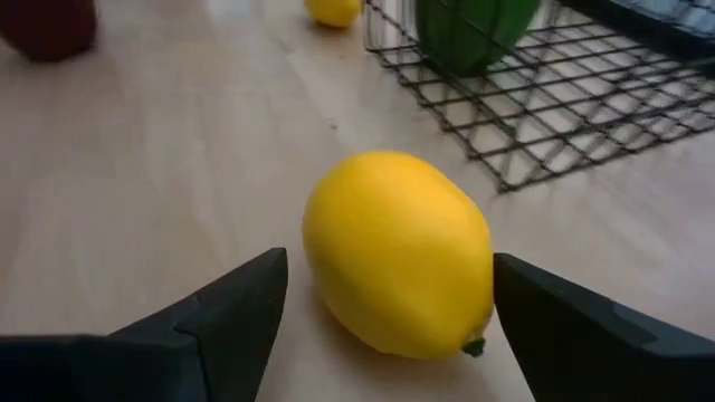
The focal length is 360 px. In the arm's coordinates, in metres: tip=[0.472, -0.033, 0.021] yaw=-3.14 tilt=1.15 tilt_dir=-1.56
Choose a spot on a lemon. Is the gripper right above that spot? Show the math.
Lemon: pixel (396, 229)
Spot straight below the gripper: (394, 265)
Offset right in the image ≈ 0.000 m
Offset up in the image ≈ -0.002 m
Image right, in the arm's axes = (cos(yaw), sin(yaw)) = (cos(-3.14), sin(-3.14)) = (-1.000, -0.002)
Image up, in the arm's axes = (-sin(yaw), cos(yaw)) = (0.002, -1.000)
Move = offset right · image right + offset up · image up = 0.000 · (-1.000, -0.002) + (-0.002) · (0.002, -1.000) = (0.000, 0.002) m
Target = tip + move = (0.472, -0.033) + (0.000, 0.002) = (0.472, -0.031) m
Distance to move = √(0.000² + 0.002²) = 0.002 m
Lined up (within 0.02 m)? 0.002 < 0.02, so yes
